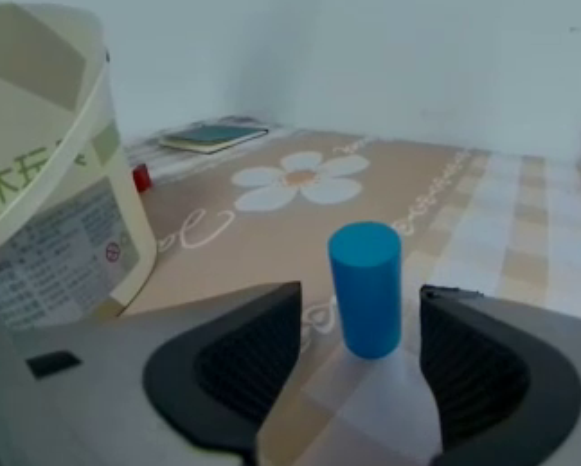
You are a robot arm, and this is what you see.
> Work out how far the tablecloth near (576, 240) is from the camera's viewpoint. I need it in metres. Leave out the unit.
0.137
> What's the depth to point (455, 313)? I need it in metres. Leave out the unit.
0.070
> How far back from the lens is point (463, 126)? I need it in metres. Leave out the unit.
0.321
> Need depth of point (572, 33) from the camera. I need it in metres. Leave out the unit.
0.147
